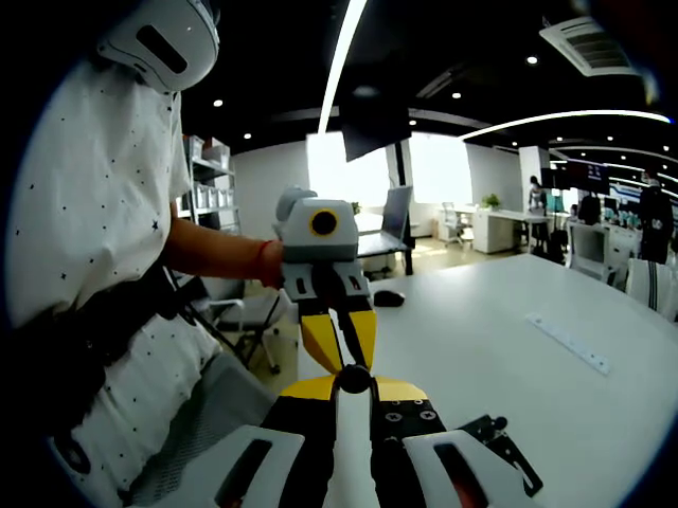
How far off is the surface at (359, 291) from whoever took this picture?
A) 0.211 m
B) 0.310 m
A

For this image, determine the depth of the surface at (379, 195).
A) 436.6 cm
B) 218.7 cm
A

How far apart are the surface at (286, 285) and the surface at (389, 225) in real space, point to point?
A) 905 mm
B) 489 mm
A

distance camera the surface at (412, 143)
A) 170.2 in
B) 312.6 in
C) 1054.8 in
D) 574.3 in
A

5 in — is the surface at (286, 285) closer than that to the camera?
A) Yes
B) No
B

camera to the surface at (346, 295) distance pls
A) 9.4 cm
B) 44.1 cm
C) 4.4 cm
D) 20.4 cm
D

